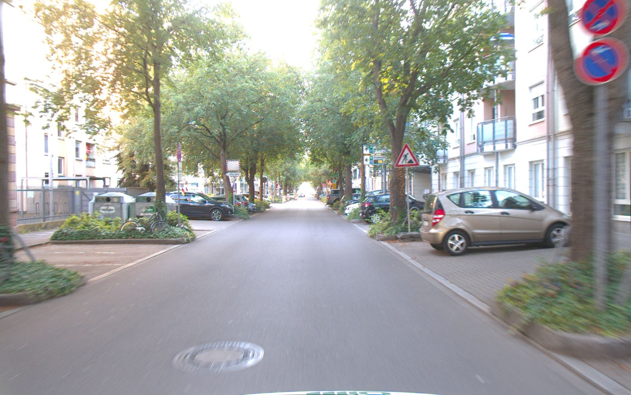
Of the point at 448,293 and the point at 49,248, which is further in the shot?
the point at 49,248

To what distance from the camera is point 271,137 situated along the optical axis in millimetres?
43168

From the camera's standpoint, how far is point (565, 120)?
61.5 ft

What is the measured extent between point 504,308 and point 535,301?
488 millimetres

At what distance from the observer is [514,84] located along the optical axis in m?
23.6

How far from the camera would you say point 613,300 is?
17.7ft

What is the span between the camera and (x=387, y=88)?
1675 cm

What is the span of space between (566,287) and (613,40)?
259 cm

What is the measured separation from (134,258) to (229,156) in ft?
73.3

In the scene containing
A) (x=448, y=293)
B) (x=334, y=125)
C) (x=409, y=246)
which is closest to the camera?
(x=448, y=293)

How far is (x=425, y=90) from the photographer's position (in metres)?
17.2

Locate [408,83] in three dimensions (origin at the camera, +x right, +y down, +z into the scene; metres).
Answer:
(2.86, -3.46, 17.36)

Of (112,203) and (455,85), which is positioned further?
(112,203)

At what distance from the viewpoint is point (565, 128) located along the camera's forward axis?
18.7 metres

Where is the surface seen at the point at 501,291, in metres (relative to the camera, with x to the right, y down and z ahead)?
(2.47, 1.27, 7.26)

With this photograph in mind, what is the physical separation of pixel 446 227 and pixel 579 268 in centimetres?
700

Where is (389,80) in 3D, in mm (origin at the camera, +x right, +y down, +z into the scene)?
(2589, -4067, 19862)

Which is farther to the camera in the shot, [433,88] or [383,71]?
[433,88]

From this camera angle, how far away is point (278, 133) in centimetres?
4315

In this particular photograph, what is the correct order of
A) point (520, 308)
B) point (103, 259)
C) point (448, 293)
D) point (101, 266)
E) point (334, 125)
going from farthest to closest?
point (334, 125) > point (103, 259) > point (101, 266) > point (448, 293) > point (520, 308)

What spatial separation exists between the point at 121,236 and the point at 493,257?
12106 mm

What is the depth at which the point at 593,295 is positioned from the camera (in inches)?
226

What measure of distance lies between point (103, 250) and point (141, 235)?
1795 millimetres
